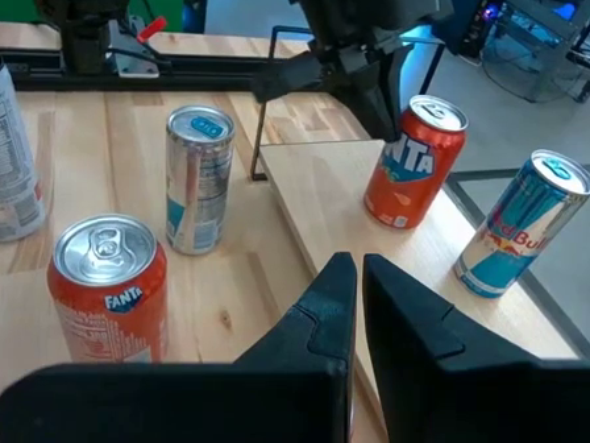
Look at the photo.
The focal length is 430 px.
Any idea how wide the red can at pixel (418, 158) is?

That'd be about 2.4 inches.

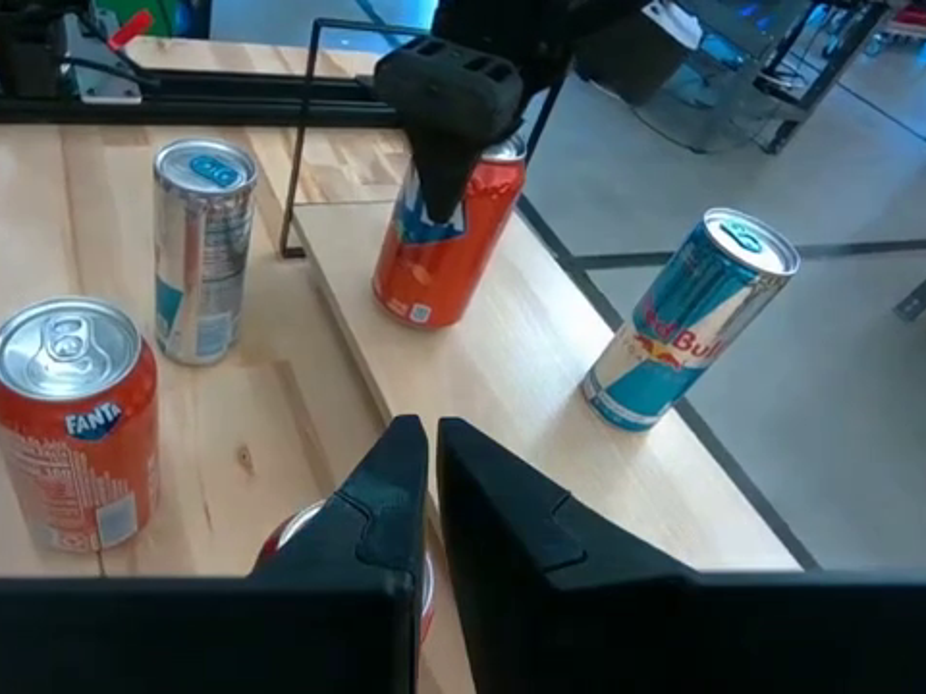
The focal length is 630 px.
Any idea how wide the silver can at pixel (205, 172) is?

That'd be about 2.0 inches.

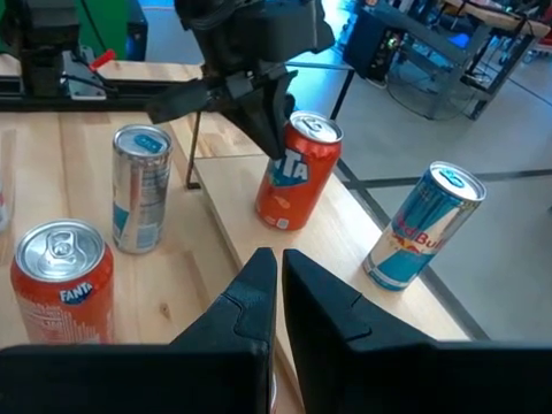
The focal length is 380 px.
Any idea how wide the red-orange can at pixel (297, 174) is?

That'd be about 2.3 inches.

